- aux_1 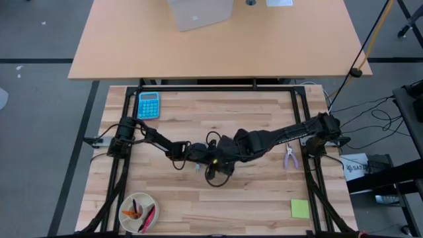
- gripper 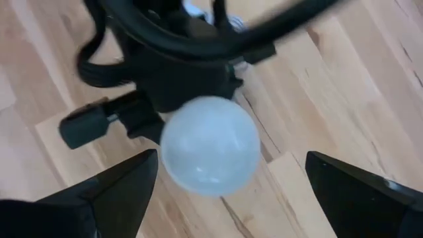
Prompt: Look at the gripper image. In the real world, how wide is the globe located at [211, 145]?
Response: around 5.6 centimetres

